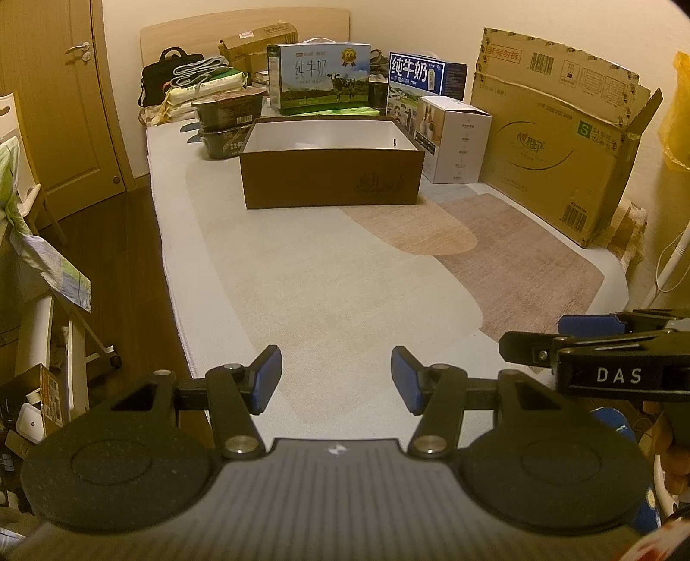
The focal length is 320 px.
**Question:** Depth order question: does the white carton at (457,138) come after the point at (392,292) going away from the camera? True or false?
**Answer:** true

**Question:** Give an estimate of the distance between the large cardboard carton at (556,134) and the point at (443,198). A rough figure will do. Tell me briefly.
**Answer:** Approximately 0.30 m.

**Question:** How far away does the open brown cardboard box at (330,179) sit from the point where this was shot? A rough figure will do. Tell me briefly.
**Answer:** The open brown cardboard box at (330,179) sits about 0.58 m away.

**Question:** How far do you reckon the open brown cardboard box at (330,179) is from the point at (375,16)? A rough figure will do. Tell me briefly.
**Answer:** roughly 1.69 m

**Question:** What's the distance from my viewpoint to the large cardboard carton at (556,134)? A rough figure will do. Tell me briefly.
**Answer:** Close to 0.51 m.

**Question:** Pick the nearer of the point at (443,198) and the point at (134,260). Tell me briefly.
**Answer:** That's the point at (443,198).

